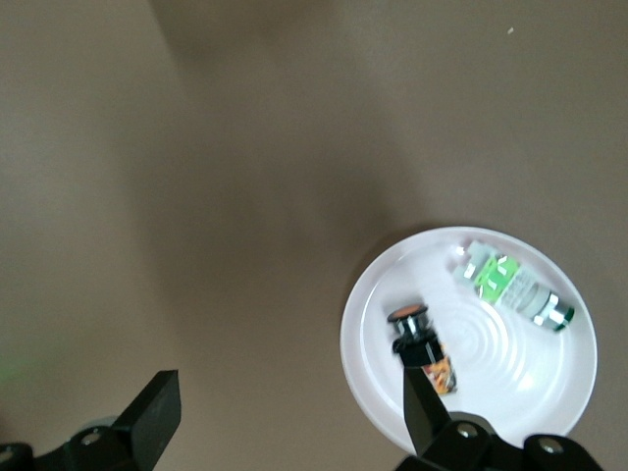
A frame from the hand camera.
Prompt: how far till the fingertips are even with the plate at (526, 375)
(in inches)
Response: Still 4.6 inches.

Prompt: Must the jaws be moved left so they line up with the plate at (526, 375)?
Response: No

